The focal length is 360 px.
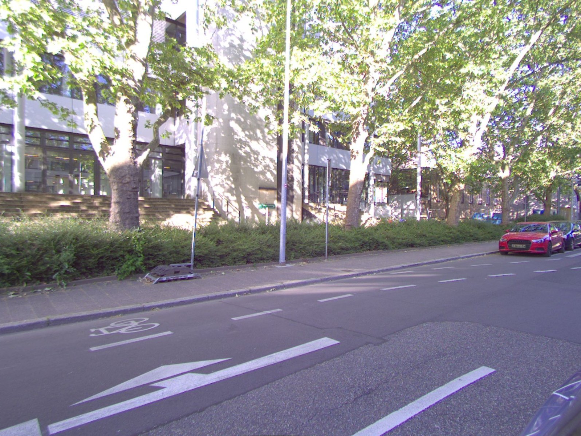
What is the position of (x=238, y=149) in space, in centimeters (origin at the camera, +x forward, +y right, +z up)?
(1921, -282, 356)

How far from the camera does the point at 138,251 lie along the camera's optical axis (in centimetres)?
806

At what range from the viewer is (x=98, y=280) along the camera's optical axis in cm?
732

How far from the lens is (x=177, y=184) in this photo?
2425cm

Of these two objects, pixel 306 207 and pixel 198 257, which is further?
pixel 306 207

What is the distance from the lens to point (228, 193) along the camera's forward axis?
19005 mm

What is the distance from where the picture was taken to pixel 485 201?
61293mm

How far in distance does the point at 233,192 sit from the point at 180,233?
985cm

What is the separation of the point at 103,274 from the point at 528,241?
621 inches

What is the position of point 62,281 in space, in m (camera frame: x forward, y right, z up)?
(6.87, -4.46, -1.20)

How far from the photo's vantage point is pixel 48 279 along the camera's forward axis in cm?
689

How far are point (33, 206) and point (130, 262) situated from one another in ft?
26.3

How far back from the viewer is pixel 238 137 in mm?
19167

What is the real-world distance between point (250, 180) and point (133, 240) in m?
12.1

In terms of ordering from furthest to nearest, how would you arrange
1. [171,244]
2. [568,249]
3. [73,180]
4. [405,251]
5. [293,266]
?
[73,180] > [568,249] > [405,251] > [293,266] > [171,244]

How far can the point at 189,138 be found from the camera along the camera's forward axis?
66.4 ft

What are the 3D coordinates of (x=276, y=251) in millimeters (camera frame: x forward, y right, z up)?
(10822, -413, -971)

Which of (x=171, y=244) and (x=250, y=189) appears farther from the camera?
(x=250, y=189)

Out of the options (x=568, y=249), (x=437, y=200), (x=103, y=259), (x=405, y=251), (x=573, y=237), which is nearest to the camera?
(x=103, y=259)

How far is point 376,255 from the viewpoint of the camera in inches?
525

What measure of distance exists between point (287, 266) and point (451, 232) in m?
11.7

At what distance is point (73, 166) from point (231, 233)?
12696 millimetres

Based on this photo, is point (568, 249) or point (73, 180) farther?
point (73, 180)
